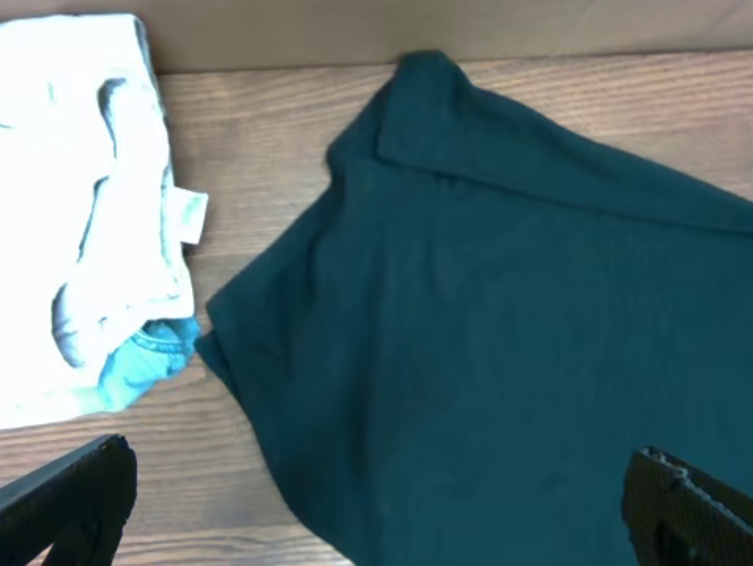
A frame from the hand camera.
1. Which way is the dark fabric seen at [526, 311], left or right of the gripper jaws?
right
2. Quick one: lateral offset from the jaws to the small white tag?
14.0 cm left
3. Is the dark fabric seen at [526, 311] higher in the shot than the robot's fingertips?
yes
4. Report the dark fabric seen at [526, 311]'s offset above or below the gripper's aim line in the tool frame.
13.7 cm down
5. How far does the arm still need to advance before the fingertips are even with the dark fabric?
roughly 30.3 cm
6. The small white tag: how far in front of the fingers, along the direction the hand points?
roughly 28.2 cm
